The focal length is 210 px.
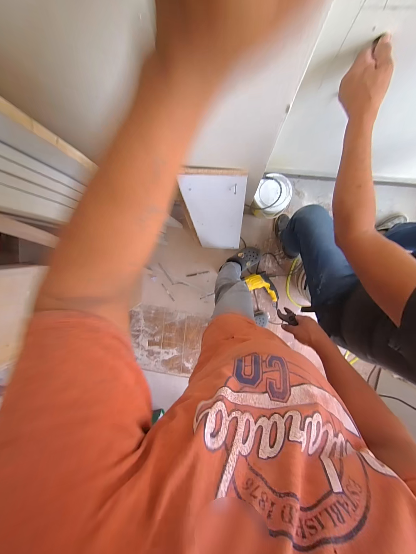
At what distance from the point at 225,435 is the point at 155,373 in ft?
4.805

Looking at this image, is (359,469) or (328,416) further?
(328,416)

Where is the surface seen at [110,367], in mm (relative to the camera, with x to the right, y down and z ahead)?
(-83, 77, 179)

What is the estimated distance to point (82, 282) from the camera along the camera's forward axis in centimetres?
19.2

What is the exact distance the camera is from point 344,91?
1.407 ft

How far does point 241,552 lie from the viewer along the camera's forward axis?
138 mm

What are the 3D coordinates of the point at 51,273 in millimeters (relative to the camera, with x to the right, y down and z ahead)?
(-141, -3, 191)

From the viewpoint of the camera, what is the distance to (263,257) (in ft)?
4.038

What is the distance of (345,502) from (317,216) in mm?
707

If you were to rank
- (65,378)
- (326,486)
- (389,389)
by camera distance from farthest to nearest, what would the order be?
(389,389), (326,486), (65,378)

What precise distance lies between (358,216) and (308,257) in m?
0.308

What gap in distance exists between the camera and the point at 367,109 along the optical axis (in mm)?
406

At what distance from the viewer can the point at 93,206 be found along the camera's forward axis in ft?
0.602

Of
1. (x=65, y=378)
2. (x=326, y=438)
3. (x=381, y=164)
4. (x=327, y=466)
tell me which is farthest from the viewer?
(x=381, y=164)

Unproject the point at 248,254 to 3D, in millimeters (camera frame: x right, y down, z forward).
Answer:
(223, -126, 1166)

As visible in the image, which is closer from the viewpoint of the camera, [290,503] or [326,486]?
[290,503]

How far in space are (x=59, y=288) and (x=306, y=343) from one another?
541 millimetres

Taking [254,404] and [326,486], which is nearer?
[326,486]

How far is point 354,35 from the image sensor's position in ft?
1.299

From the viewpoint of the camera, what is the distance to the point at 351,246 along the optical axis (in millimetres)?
483

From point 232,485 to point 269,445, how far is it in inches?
2.63

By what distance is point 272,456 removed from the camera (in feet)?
0.690

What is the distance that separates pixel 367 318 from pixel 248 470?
1.845ft
